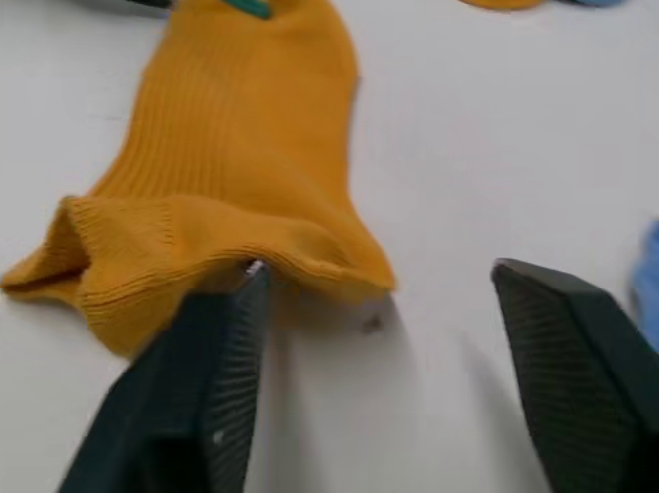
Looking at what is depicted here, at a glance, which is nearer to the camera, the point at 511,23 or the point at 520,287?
the point at 520,287

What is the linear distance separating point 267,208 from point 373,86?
0.285 ft

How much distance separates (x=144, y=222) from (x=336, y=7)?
17.4 cm

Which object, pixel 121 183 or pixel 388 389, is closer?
pixel 388 389

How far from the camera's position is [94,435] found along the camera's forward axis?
6.6 cm

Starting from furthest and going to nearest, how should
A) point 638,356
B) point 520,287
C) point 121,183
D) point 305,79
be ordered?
point 305,79 → point 121,183 → point 520,287 → point 638,356

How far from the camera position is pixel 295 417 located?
124 millimetres

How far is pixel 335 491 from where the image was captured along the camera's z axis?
0.116 m

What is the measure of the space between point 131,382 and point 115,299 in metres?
0.041

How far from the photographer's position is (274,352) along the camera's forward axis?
0.433ft

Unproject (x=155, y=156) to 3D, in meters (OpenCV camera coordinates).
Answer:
(-0.054, -0.028, 0.161)

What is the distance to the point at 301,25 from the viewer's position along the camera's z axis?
21.4 cm

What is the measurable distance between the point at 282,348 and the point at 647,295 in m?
0.109

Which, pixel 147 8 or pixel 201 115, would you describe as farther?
pixel 147 8

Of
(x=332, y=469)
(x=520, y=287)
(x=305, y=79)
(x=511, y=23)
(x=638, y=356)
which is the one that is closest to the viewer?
(x=638, y=356)

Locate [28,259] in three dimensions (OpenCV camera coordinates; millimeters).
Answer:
(-75, 3, 130)

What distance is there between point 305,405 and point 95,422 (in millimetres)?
65

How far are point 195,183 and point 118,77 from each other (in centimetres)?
7.0

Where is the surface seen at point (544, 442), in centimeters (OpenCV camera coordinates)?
(3.5, 3.2, 8.5)

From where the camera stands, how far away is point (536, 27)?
26.0 cm

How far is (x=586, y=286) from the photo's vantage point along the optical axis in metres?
0.082

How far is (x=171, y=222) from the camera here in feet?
0.387

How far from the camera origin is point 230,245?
0.365 ft
